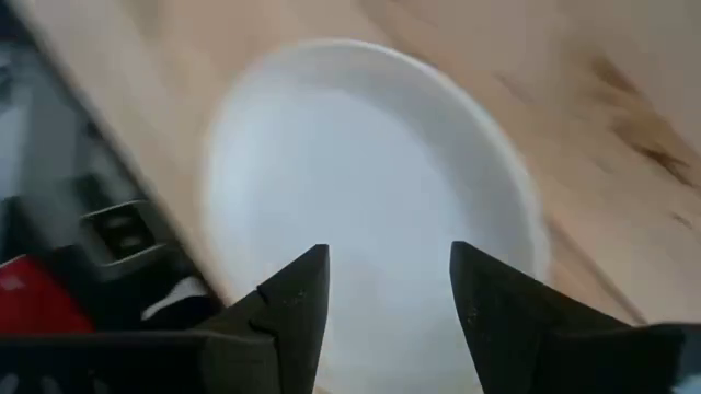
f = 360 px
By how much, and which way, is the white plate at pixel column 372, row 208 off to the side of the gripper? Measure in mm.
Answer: Just about 3 mm to the left.
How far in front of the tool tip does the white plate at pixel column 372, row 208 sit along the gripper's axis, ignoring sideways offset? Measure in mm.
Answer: 72 mm.
